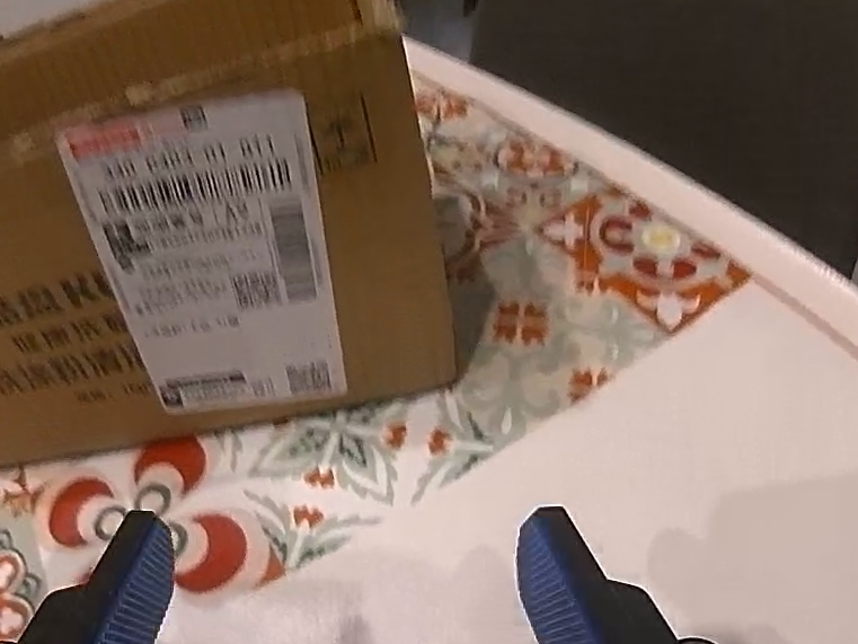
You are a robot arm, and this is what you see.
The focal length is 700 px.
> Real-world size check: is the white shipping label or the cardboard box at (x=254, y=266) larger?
The cardboard box
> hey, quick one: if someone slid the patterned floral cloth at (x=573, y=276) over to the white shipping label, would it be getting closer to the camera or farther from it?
Closer
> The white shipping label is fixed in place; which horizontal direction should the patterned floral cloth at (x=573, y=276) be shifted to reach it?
Left
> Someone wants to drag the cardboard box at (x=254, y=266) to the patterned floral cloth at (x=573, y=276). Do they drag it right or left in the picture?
Right
